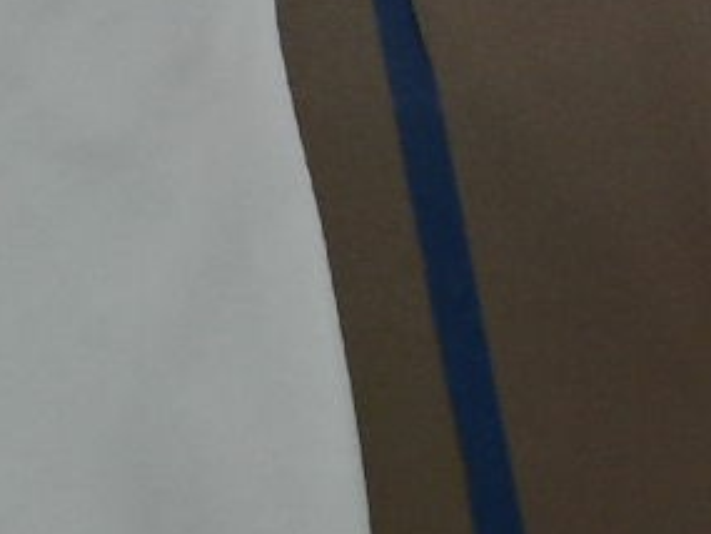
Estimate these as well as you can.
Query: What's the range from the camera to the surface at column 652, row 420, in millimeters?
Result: 247
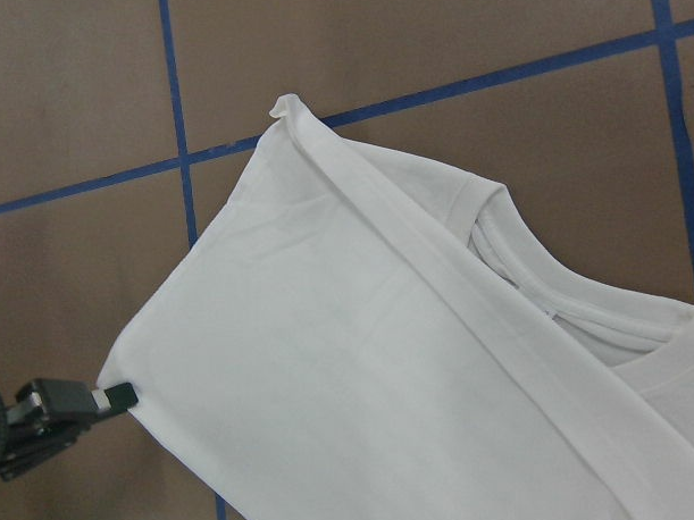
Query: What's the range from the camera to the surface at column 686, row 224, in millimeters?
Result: 334
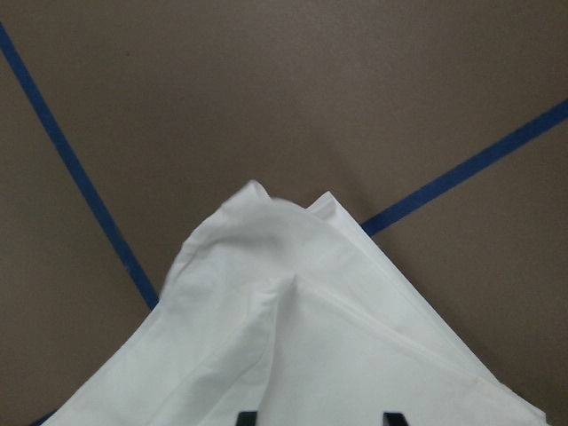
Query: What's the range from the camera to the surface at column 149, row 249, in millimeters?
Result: 274
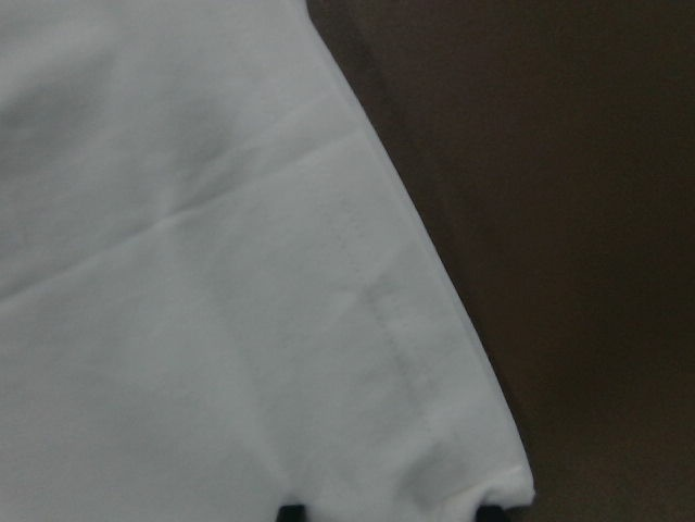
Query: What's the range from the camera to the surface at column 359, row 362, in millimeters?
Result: 143
